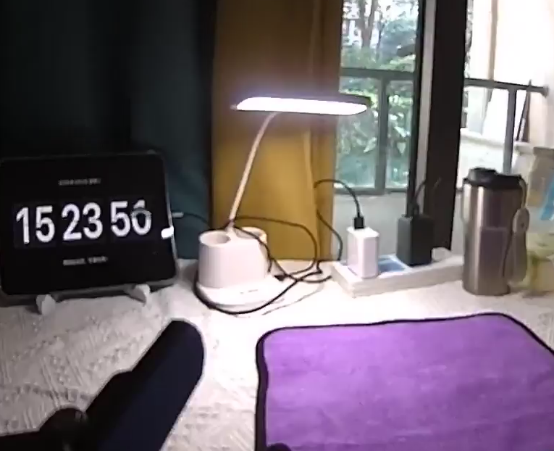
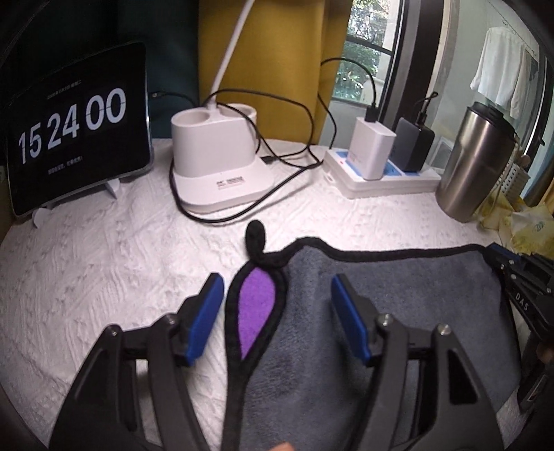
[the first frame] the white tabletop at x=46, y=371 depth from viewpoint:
38.3cm
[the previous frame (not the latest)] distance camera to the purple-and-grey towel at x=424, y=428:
31.1cm
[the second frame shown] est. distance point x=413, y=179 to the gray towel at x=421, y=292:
16.2cm
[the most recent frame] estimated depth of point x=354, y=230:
19.2cm
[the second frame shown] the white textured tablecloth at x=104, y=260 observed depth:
13.6cm
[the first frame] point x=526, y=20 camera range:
222.0cm
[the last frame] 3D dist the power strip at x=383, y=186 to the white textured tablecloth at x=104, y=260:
30.0cm
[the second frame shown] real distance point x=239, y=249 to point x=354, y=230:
10.7cm
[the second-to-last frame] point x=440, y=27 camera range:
65.8cm
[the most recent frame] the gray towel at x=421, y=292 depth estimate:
13.9cm
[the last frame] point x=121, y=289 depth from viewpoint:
12.4cm
